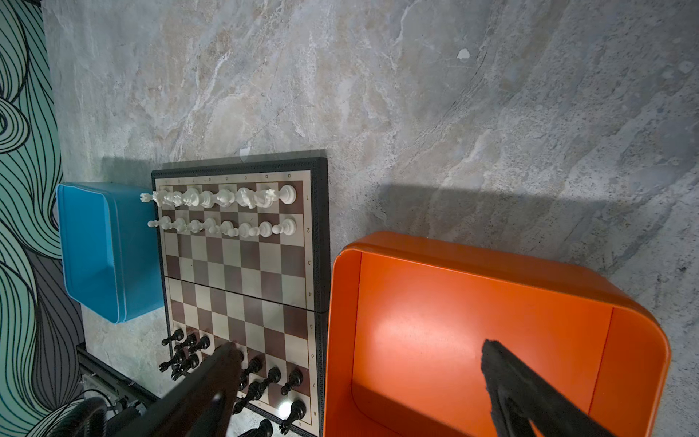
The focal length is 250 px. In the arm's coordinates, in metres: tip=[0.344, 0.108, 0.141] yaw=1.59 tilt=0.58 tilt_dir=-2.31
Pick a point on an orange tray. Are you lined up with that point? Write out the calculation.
Orange tray: pixel (423, 296)
Going straight down, the gripper lands at: (421, 266)
Error right in the image: about 0.003 m
Error up in the image: about -0.026 m
Image right, in the arm's axes = (cos(yaw), sin(yaw)) = (cos(1.59), sin(1.59)) = (-0.019, 1.000)
Image up, in the arm's axes = (-sin(yaw), cos(yaw)) = (-1.000, -0.019)
Move = error right * image right + error up * image up = 0.003 * (-0.019, 1.000) + (-0.026) * (-1.000, -0.019) = (0.026, 0.003) m
Goal = tip + move = (0.344, 0.108) + (0.026, 0.003) = (0.370, 0.111) m
Length of the move = sqrt(0.026^2 + 0.003^2) = 0.026 m
Lined up (within 0.02 m)? 0.026 >= 0.02, so no
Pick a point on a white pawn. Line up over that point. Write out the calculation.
White pawn: pixel (287, 228)
Going straight down, the gripper lands at: (421, 266)
Error right in the image: about -0.128 m
Error up in the image: about 0.025 m
Image right, in the arm's axes = (cos(yaw), sin(yaw)) = (cos(1.59), sin(1.59)) = (-0.019, 1.000)
Image up, in the arm's axes = (-sin(yaw), cos(yaw)) = (-1.000, -0.019)
Move = error right * image right + error up * image up = -0.128 * (-0.019, 1.000) + 0.025 * (-1.000, -0.019) = (-0.023, -0.128) m
Goal = tip + move = (0.344, 0.108) + (-0.023, -0.128) = (0.321, -0.020) m
Length of the move = sqrt((-0.023)^2 + (-0.128)^2) = 0.130 m
Lined up to begin with (within 0.02 m)? 0.130 >= 0.02, so no
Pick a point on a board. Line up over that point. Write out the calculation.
Board: pixel (246, 288)
Going straight down, the gripper lands at: (421, 266)
Error right in the image: about -0.202 m
Error up in the image: about -0.048 m
Image right, in the arm's axes = (cos(yaw), sin(yaw)) = (cos(1.59), sin(1.59)) = (-0.019, 1.000)
Image up, in the arm's axes = (-sin(yaw), cos(yaw)) = (-1.000, -0.019)
Move = error right * image right + error up * image up = -0.202 * (-0.019, 1.000) + (-0.048) * (-1.000, -0.019) = (0.052, -0.201) m
Goal = tip + move = (0.344, 0.108) + (0.052, -0.201) = (0.396, -0.093) m
Length of the move = sqrt(0.052^2 + (-0.201)^2) = 0.208 m
Lined up to begin with (within 0.02 m)? 0.208 >= 0.02, so no
